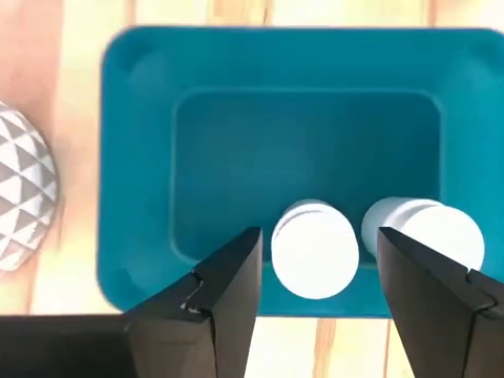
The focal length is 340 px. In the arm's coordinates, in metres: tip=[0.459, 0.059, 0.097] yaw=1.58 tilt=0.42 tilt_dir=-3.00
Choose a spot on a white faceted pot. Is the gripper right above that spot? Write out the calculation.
White faceted pot: pixel (7, 168)
Going straight down, the gripper lands at: (325, 236)
Gap right in the picture ≈ -0.159 m
Gap up in the picture ≈ 0.030 m
Picture right, in the arm's axes = (cos(yaw), sin(yaw)) = (cos(1.58), sin(1.58)) = (-0.009, 1.000)
Picture up, in the arm's axes = (-sin(yaw), cos(yaw)) = (-1.000, -0.009)
Move = gap right × picture right + gap up × picture up = -0.159 × (-0.009, 1.000) + 0.030 × (-1.000, -0.009) = (-0.029, -0.159) m
New position = tip + move = (0.459, 0.059) + (-0.029, -0.159) = (0.430, -0.100) m
Distance to move = √((-0.029)² + (-0.159)²) = 0.162 m
Lined up (within 0.02 m)? 0.162 ≥ 0.02, so no
